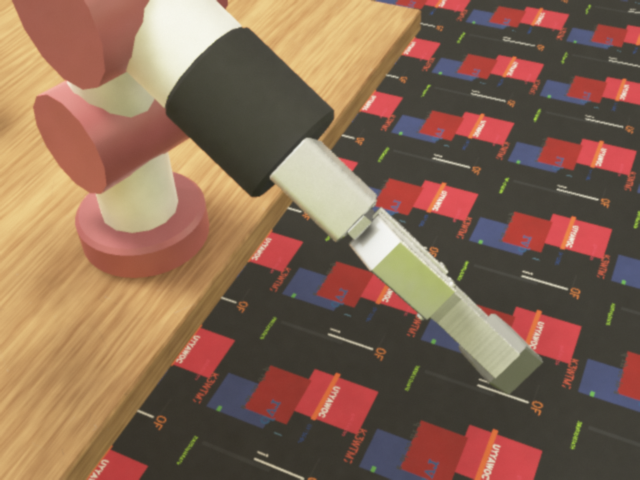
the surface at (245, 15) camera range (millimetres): 1040
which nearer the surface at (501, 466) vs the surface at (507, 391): surface at (507, 391)
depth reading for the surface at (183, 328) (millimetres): 676
